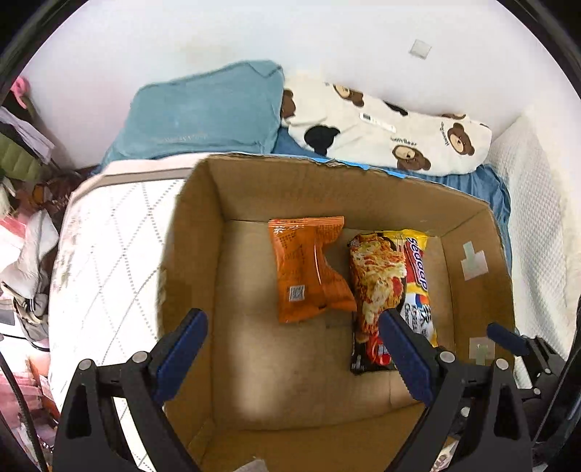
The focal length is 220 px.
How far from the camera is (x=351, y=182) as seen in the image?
18.7cm

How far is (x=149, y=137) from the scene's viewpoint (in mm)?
675

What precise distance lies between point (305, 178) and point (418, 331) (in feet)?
0.621

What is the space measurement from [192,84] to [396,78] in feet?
2.728

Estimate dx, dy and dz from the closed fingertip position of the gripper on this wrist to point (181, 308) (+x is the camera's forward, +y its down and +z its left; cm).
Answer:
(0.7, 0.9, 7.6)

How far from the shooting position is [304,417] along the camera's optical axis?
179mm

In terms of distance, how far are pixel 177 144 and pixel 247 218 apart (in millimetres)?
673

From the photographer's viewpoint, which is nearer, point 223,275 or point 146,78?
point 223,275

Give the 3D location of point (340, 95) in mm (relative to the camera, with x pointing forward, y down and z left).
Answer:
(720, -580, -191)

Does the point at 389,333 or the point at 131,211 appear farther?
the point at 131,211

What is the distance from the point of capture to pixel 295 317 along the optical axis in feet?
0.678

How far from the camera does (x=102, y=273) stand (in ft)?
0.685

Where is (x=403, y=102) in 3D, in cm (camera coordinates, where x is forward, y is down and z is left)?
(74.9, -62.4, -49.2)

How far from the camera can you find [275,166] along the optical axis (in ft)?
0.566

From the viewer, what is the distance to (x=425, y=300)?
0.202m

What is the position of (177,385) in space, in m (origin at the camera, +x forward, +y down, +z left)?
(0.067, 0.056, 0.045)

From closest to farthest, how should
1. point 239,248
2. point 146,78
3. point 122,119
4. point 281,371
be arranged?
point 281,371, point 239,248, point 146,78, point 122,119

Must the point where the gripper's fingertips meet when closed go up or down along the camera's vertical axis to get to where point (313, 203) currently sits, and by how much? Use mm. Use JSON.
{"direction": "up", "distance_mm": 74}

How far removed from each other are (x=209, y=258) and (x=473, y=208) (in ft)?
1.004

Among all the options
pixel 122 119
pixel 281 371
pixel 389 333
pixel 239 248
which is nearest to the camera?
pixel 389 333

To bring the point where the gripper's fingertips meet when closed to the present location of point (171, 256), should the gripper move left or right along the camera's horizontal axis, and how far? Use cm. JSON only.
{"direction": "left", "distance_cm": 7.8}

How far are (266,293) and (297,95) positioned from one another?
30.32 inches

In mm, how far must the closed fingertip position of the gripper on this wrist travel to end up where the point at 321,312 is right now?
107

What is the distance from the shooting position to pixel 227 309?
0.701 ft

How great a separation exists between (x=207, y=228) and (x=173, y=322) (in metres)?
0.092

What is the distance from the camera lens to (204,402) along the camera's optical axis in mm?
155
